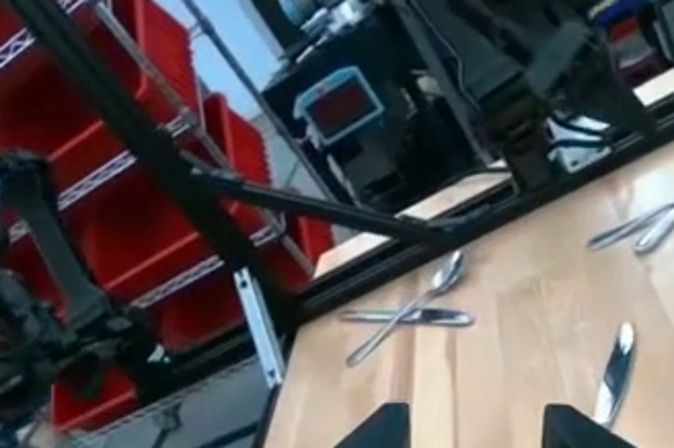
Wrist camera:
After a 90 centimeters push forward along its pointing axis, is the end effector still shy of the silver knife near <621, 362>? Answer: no
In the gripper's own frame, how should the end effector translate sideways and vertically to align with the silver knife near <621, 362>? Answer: right: 14.6 centimeters, then down: 15.6 centimeters
